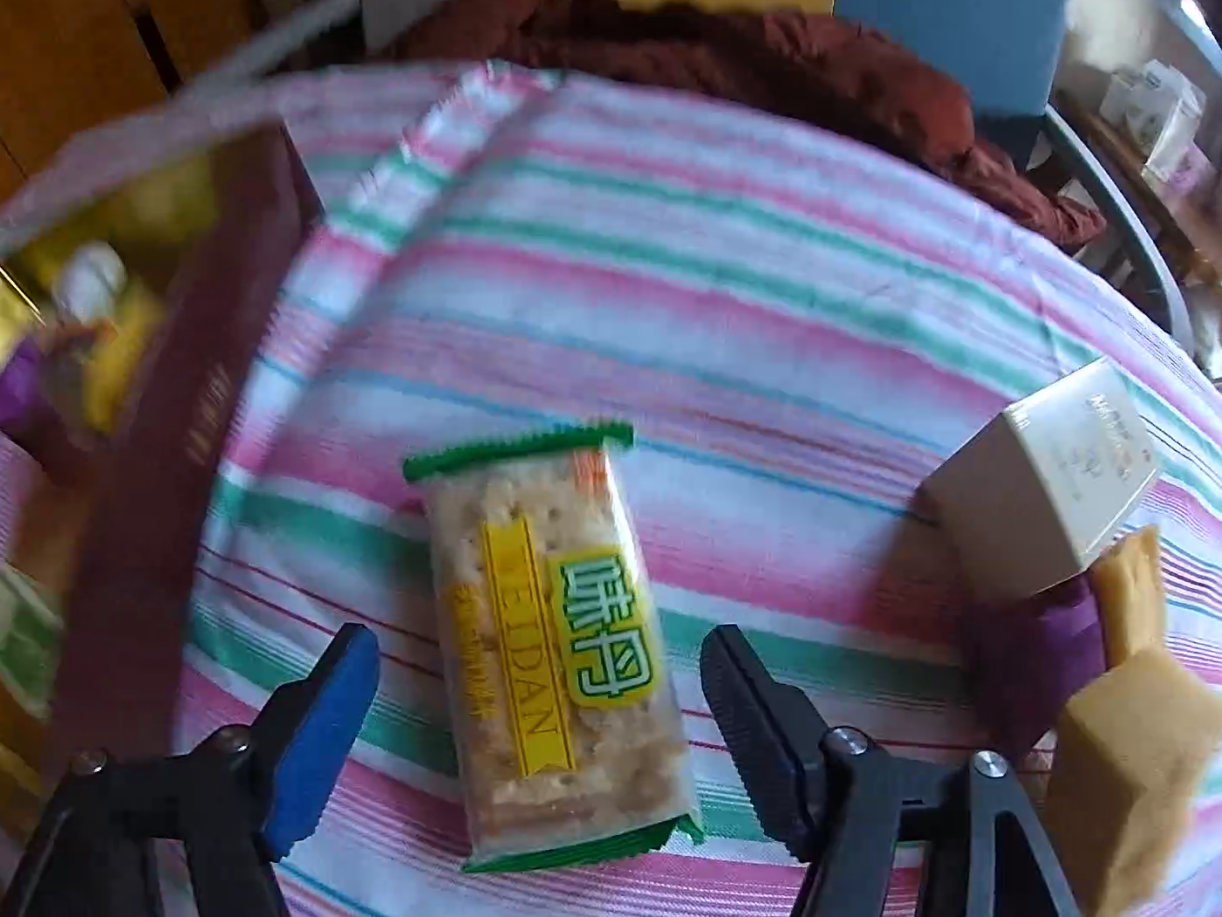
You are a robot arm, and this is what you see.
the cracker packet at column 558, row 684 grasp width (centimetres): 5
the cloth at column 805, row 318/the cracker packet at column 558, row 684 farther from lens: cloth
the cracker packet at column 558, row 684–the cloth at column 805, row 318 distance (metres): 0.16
